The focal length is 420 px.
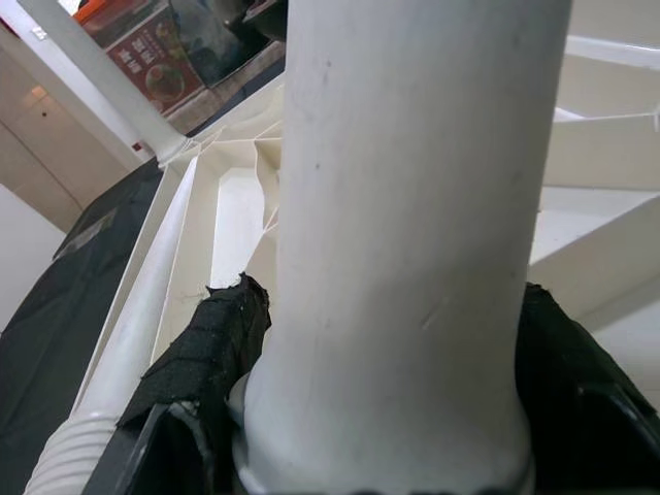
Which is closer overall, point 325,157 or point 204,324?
point 325,157

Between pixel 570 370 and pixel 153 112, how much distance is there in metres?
0.530

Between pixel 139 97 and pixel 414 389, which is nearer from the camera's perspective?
pixel 414 389

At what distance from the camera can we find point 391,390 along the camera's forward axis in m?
0.054

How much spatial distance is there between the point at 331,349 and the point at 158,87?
45.07 inches

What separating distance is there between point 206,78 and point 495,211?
1.086 m

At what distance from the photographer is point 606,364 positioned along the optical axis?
0.064 meters

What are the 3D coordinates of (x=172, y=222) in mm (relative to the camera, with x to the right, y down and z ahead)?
(-130, -23, 342)

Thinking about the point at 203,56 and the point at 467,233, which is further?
the point at 203,56

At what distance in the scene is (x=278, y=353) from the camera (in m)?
0.060

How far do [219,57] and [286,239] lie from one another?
1071 mm

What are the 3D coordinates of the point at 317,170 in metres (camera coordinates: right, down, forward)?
(-0.002, -0.010, 0.055)

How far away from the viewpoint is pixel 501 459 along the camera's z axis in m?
0.059

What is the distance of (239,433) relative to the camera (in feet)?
0.214

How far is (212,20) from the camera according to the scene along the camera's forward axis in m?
0.960

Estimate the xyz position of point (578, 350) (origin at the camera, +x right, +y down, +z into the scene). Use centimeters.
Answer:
(3.8, 1.6, 6.5)

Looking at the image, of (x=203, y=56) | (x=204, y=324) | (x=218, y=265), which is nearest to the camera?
(x=204, y=324)

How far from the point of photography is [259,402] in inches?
2.43

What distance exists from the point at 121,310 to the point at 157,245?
0.197 ft

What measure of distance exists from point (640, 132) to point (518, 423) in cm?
12.8

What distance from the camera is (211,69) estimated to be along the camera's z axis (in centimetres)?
100.0

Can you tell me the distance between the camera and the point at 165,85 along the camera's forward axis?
1027 millimetres

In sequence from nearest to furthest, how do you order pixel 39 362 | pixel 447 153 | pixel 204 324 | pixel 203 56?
1. pixel 447 153
2. pixel 204 324
3. pixel 39 362
4. pixel 203 56
